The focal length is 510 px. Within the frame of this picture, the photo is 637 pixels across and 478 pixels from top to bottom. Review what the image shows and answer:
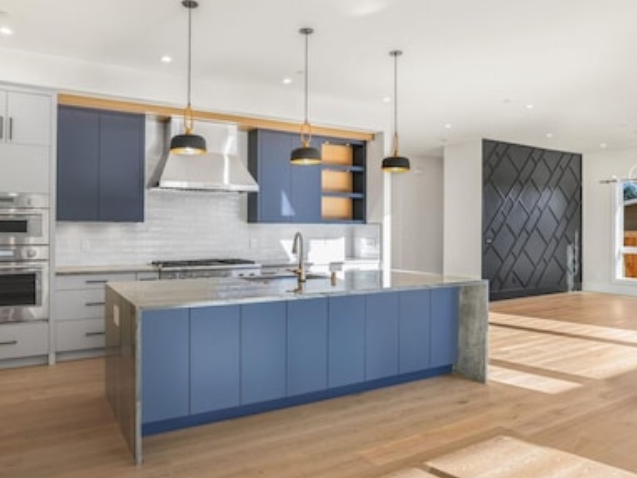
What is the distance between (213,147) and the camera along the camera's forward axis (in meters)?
5.62

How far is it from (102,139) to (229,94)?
1.46 meters

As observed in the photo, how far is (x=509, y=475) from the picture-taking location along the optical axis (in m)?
2.63

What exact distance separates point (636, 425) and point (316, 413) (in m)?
2.07

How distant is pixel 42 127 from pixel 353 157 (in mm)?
3803

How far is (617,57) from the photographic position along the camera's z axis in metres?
4.98

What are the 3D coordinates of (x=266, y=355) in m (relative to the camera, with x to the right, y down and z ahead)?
(-0.34, 0.76, 3.29)

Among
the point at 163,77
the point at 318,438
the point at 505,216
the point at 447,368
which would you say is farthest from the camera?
the point at 505,216

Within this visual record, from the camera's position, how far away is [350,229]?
7042mm

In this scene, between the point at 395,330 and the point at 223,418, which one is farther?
the point at 395,330

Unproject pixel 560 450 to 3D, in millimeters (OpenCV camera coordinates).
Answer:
(1378, 1209, 2965)

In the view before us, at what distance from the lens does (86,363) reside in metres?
4.66

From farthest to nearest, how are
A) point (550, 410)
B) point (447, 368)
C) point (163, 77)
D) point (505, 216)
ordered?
point (505, 216) > point (163, 77) > point (447, 368) > point (550, 410)

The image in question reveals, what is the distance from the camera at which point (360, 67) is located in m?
5.14

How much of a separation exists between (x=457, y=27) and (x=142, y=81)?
307 centimetres

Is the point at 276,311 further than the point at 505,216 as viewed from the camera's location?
No

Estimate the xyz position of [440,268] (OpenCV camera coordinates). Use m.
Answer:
(2.52, 0.61, 10.75)

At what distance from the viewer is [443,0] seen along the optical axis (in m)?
3.70

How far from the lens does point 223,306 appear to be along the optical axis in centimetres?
309

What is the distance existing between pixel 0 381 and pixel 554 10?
5232mm

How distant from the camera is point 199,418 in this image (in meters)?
3.18

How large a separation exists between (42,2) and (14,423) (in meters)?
2.95

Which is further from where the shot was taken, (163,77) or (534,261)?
(534,261)
